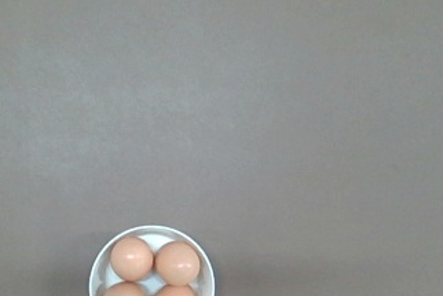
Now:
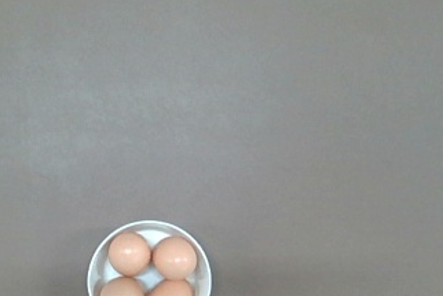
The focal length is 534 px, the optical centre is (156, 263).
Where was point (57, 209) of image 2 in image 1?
[58, 213]
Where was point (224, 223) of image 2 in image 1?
[228, 228]
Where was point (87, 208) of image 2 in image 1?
[89, 212]
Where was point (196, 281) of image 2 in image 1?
[198, 287]
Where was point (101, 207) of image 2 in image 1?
[103, 211]
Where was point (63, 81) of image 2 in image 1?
[65, 83]
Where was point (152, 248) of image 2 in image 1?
[154, 253]
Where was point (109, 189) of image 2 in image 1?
[111, 192]
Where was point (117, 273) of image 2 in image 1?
[119, 278]
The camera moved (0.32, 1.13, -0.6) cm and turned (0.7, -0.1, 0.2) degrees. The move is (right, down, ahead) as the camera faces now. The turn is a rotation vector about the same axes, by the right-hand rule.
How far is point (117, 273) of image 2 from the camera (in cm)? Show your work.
In image 1: (119, 278)
Lens distortion: small
With the camera's turn undone = (119, 278) rotated by (-0.7, 0.1, -0.2) degrees = (120, 285)
Disparity in y = 285 - 273 = 12 px
Pixels from centre = 285 - 263 = 22 px
Depth = (focal length * move down - pixels from centre * move ahead) / disparity = (534 * 1.13 - 22 * (-0.6)) / 12 = (603.42 - (-13.2)) / 12 = 616.62 / 12 = 51.4 cm
